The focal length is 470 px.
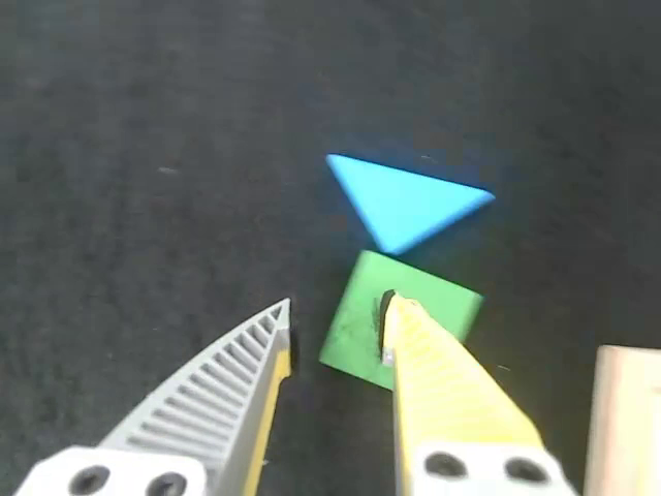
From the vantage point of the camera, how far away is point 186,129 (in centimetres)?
14.4

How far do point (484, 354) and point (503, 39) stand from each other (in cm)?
9.5

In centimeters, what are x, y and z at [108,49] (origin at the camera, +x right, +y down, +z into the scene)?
(-6.5, -6.0, 14.6)

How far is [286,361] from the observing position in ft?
0.385

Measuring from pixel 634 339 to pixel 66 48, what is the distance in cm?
19.3

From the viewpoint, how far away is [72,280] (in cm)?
14.3

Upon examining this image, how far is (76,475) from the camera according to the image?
0.227ft

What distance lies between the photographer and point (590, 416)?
13.8cm

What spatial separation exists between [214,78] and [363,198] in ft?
0.194

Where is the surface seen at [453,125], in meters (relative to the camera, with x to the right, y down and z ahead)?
(0.040, -0.035, 0.142)

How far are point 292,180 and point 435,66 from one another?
55mm

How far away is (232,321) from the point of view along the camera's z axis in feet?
0.465

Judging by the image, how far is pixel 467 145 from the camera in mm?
142

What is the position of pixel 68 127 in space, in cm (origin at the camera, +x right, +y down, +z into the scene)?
(-7.7, -3.5, 14.5)

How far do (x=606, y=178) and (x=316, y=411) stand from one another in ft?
0.364

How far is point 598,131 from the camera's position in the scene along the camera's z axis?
0.141 m

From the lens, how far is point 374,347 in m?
0.139

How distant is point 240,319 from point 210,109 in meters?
0.065
